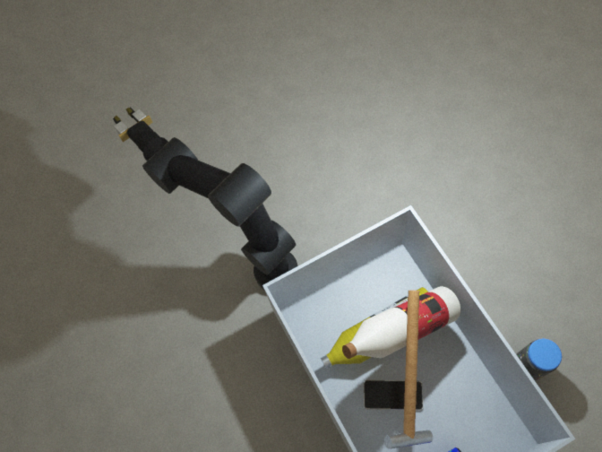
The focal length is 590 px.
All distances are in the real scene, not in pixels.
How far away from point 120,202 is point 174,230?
0.631 feet

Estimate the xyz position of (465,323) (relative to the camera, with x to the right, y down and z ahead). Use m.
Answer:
(0.401, 0.237, 1.428)

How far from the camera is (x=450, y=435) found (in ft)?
4.56

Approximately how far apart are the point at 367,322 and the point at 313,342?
28.0cm

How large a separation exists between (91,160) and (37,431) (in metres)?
0.78

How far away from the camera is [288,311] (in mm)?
1539

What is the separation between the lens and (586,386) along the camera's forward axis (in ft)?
4.65

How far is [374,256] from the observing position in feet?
5.14

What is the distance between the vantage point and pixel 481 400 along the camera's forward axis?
1.42m

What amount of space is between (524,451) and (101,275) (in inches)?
45.95

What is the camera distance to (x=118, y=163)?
176.2 cm

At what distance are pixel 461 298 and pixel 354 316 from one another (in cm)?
29.2

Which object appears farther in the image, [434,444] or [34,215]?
[34,215]

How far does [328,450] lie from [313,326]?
30.1 cm

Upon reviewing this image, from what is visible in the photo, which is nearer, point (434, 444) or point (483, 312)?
point (483, 312)

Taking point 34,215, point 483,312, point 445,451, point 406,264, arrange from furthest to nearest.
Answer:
1. point 34,215
2. point 406,264
3. point 445,451
4. point 483,312

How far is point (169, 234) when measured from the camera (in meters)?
1.66

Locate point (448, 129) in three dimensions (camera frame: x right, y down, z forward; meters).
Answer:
(0.436, -0.285, 1.731)

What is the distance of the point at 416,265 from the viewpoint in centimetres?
156.5

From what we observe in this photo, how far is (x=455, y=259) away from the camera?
156.8 cm

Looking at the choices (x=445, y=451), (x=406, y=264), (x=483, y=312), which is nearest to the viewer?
(x=483, y=312)

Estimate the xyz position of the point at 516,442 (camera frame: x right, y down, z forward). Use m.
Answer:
(0.506, 0.508, 1.374)
